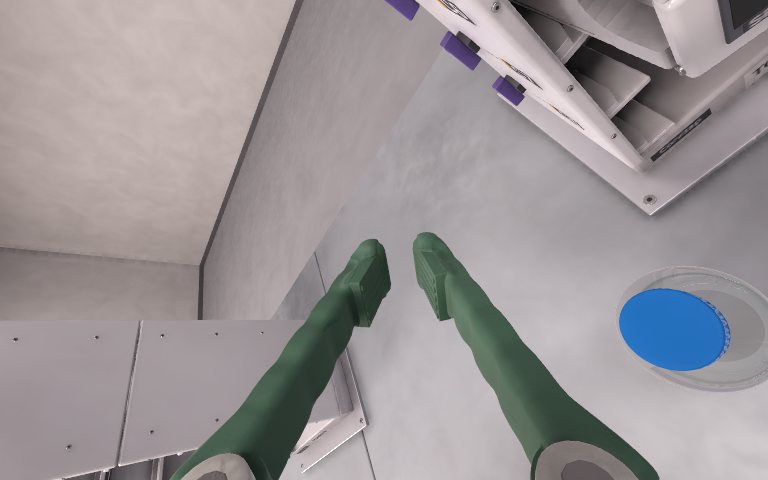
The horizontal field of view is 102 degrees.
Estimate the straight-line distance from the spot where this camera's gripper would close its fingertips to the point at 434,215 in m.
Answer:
0.350

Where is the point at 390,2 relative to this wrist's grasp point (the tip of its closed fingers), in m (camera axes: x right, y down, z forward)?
(-0.005, -0.183, 0.047)

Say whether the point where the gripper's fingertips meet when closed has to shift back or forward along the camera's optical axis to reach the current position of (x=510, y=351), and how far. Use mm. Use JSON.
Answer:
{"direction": "back", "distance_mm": 85}

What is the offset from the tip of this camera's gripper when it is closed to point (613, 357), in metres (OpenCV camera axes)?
(0.211, 0.101, 0.123)

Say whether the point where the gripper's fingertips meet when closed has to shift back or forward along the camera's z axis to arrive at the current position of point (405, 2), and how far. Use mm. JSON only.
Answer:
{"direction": "forward", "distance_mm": 50}

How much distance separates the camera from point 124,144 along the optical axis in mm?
4365

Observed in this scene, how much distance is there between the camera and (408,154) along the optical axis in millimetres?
593

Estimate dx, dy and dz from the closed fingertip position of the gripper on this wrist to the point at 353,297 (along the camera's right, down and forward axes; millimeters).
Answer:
(-24, 14, -35)

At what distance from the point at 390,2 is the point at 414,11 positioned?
0.020 metres

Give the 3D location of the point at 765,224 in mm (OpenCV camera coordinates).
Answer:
(294, -12, 239)

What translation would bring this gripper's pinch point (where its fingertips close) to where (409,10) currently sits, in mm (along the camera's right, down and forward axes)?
(9, -183, 55)

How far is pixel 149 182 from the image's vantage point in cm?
487.0

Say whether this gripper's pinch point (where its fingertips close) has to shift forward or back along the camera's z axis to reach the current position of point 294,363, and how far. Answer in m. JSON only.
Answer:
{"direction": "back", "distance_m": 0.074}

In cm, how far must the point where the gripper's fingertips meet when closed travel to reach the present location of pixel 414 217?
38.2

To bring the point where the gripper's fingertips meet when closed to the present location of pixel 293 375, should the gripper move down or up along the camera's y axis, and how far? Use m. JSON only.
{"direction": "down", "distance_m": 0.030}

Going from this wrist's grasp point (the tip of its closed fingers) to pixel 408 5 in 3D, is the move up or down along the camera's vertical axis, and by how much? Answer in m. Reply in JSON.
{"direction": "up", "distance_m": 0.185}

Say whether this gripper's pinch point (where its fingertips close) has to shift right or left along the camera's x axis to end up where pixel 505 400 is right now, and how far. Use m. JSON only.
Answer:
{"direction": "right", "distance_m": 0.025}

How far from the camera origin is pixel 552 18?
6.76 inches
